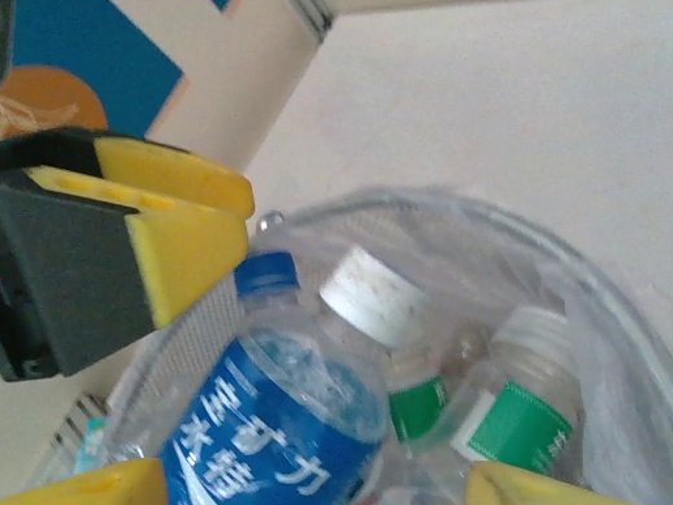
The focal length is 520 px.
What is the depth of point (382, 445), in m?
0.16
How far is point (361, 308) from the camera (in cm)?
15.6
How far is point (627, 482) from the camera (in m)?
0.15
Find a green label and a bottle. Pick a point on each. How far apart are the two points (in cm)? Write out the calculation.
Green label: pixel (512, 428), depth ≈ 16.9 cm
Bottle: pixel (280, 431), depth ≈ 15.1 cm
Gap across the image ≈ 7.6 cm
Depth gap = 16.9 − 15.1 = 1.8 cm
Total distance = √(gap across the image² + depth gap²) = √(7.6² + 1.8²) = 7.8 cm
